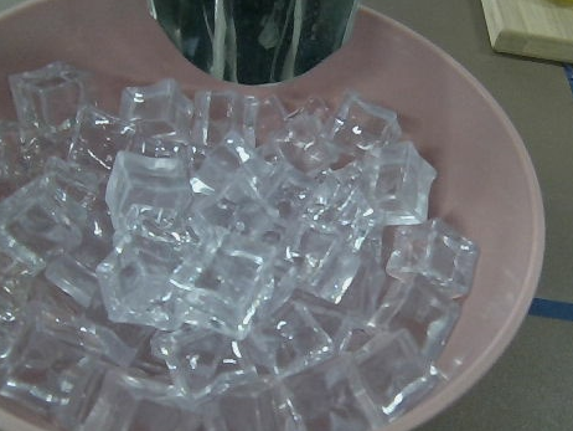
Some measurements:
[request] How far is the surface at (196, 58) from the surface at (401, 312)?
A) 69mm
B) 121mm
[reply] B
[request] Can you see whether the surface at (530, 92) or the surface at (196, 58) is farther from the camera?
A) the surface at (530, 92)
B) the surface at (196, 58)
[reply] A
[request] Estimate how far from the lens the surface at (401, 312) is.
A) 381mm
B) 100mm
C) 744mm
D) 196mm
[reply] D
